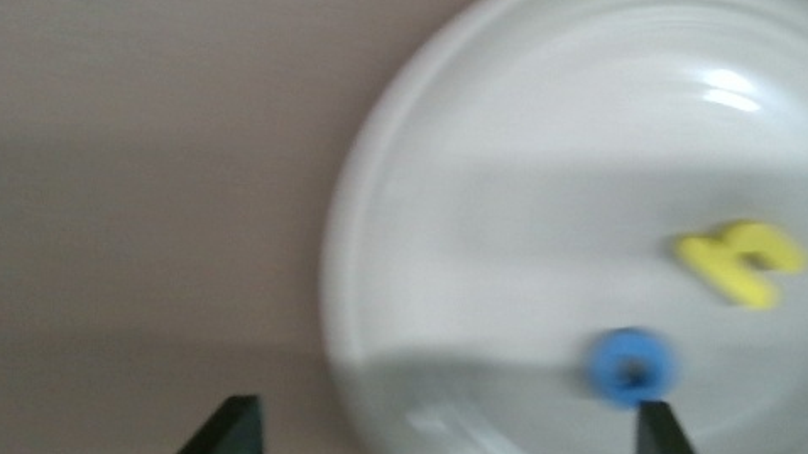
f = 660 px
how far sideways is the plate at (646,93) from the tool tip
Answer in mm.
right 55
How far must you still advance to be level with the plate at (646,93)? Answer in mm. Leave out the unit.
39
